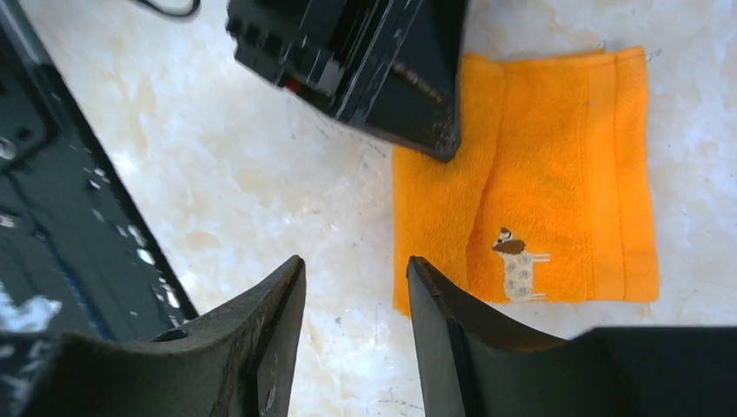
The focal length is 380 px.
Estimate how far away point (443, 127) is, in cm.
16.4
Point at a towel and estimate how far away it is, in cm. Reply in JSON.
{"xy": [526, 216], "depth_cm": 20.1}
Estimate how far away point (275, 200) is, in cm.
23.6
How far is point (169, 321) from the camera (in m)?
0.256
